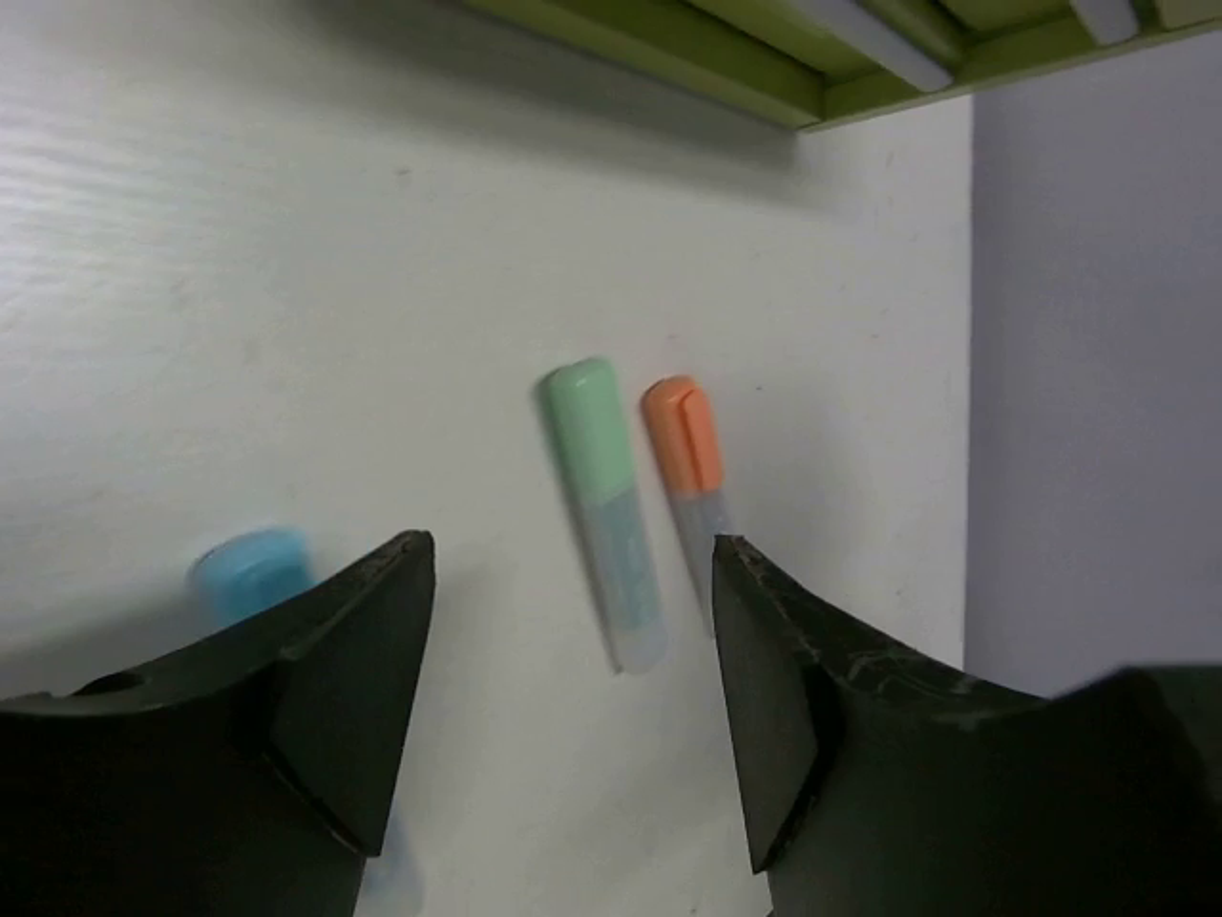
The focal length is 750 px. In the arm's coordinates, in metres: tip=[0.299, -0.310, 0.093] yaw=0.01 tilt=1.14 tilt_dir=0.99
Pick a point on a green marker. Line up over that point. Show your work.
Green marker: at (583, 392)
Spot straight below the gripper: (354, 523)
Error right in the picture ≈ 0.070 m
Error up in the picture ≈ 0.037 m
Picture right, in the arm's axes = (cos(yaw), sin(yaw)) = (cos(0.01), sin(0.01)) = (1.000, 0.010)
Picture up, in the arm's axes = (-sin(yaw), cos(yaw)) = (-0.010, 1.000)
Move = error right × picture right + error up × picture up = 0.070 × (1.000, 0.010) + 0.037 × (-0.010, 1.000) = (0.070, 0.038) m
Target = tip + move = (0.299, -0.310) + (0.070, 0.038) = (0.369, -0.272) m
Length of the move = √(0.070² + 0.038²) = 0.080 m
Lined up already (within 0.02 m)? 0.080 ≥ 0.02, so no
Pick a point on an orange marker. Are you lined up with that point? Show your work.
Orange marker: at (676, 405)
Spot straight below the gripper: (354, 523)
Error right in the picture ≈ 0.125 m
Error up in the picture ≈ 0.035 m
Picture right, in the arm's axes = (cos(yaw), sin(yaw)) = (cos(0.01), sin(0.01)) = (1.000, 0.010)
Picture up, in the arm's axes = (-sin(yaw), cos(yaw)) = (-0.010, 1.000)
Move = error right × picture right + error up × picture up = 0.125 × (1.000, 0.010) + 0.035 × (-0.010, 1.000) = (0.125, 0.036) m
Target = tip + move = (0.299, -0.310) + (0.125, 0.036) = (0.424, -0.274) m
Length of the move = √(0.125² + 0.036²) = 0.130 m
Lined up (within 0.02 m)? 0.130 ≥ 0.02, so no
